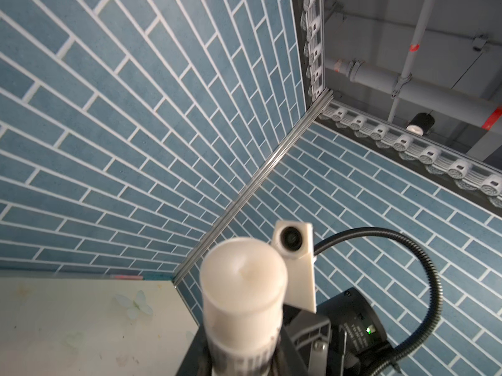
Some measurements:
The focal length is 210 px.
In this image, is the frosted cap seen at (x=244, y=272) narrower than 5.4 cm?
yes
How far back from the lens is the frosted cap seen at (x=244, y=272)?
approximately 5.8 cm
